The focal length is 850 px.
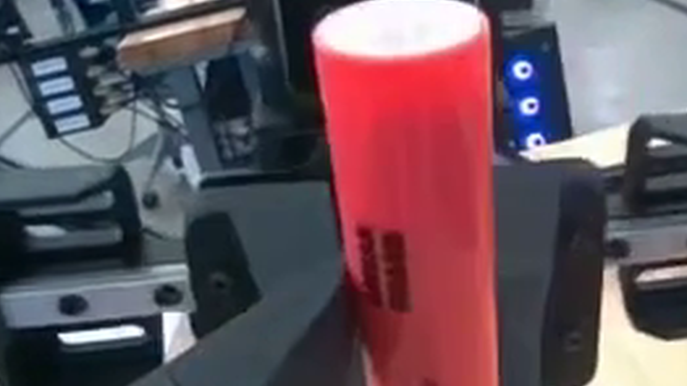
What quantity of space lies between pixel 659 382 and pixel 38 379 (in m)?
0.327

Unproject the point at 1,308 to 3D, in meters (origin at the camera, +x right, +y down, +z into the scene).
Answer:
(-0.074, 0.025, 0.196)

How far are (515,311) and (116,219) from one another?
97 mm

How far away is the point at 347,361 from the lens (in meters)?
0.108

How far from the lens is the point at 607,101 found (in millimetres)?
2876

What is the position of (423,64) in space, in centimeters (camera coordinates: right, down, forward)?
(0.8, -1.3, 8.6)

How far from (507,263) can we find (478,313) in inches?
2.51

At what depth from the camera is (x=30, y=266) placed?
203 millimetres

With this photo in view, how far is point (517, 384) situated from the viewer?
144mm

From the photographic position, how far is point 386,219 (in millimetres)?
95

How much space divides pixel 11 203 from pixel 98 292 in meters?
0.027

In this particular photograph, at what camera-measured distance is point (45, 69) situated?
2.645 m

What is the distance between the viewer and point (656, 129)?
18.9 centimetres

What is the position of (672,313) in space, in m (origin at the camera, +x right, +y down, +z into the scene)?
(0.086, 0.031, 0.214)

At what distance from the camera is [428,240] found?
9.5 centimetres

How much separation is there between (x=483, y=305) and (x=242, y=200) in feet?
0.273

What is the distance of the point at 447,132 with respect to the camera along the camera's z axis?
3.52 inches
